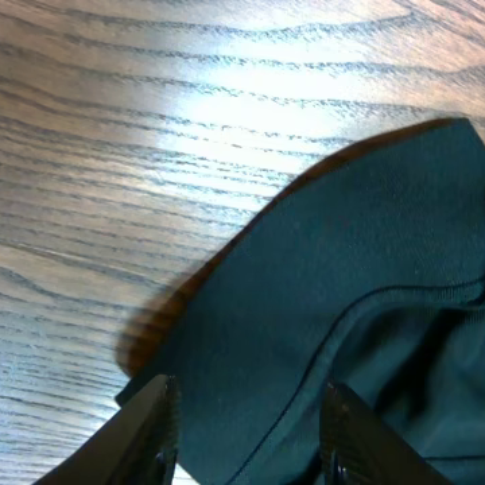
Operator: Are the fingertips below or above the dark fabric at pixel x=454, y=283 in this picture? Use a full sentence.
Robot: The fingertips appear below the dark fabric at pixel x=454, y=283 in the picture.
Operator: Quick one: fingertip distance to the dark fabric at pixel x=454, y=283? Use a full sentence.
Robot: The gap from the gripper tips to the dark fabric is around 0.116 metres.
